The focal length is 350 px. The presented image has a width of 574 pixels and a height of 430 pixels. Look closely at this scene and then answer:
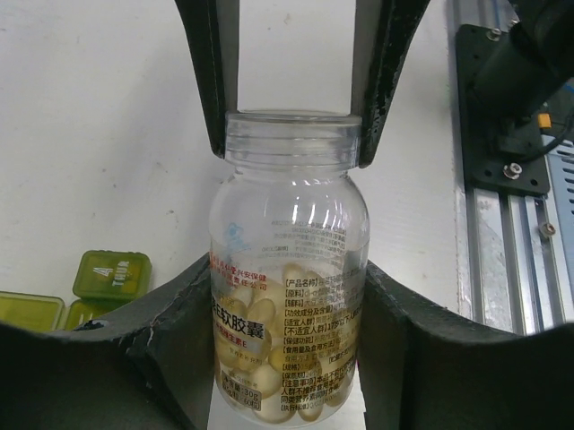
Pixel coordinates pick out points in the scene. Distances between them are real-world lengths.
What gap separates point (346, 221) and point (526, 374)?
0.059 m

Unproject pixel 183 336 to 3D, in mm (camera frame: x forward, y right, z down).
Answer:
(89, -26, 30)

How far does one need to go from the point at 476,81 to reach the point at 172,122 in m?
0.273

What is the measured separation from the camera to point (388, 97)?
0.316 ft

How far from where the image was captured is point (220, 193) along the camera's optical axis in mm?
102

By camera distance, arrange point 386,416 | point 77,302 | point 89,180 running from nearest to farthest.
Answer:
point 386,416 < point 77,302 < point 89,180

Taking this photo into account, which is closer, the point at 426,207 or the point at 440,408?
the point at 440,408

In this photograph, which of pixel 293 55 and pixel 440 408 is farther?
pixel 293 55

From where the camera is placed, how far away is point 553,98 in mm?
339

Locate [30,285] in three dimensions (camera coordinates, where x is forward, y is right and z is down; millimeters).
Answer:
(223, -164, 43)

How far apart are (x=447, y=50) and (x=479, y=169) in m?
0.148

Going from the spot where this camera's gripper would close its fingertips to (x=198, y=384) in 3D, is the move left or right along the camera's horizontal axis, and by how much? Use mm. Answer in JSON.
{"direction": "left", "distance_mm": 26}

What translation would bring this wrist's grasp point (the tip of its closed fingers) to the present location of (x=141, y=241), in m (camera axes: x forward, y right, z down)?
(0.093, -0.101, -0.002)

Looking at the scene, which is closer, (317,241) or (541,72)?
(317,241)

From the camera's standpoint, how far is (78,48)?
309 millimetres

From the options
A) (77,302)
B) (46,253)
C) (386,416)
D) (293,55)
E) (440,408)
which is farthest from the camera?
(293,55)

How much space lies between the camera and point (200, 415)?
0.106m

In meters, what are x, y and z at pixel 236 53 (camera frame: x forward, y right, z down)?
(0.116, -0.017, -0.055)

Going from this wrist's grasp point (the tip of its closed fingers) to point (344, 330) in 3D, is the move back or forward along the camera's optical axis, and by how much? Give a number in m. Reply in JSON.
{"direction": "back", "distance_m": 0.046}

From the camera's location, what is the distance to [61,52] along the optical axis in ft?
1.003

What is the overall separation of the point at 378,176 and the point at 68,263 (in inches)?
9.25

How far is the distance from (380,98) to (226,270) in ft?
0.210

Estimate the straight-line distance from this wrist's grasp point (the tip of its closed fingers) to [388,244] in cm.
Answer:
13.4

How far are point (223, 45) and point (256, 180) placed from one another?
0.128 feet

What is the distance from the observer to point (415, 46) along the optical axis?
356 mm

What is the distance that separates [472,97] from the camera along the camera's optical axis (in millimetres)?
321

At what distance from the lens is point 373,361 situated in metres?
0.103
